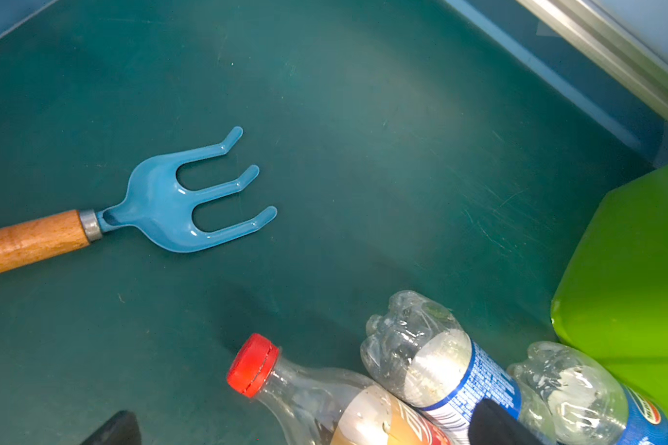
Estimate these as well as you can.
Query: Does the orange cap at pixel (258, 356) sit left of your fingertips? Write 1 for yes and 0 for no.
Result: 1
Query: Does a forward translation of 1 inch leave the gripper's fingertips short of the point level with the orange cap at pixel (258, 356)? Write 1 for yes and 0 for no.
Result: 1
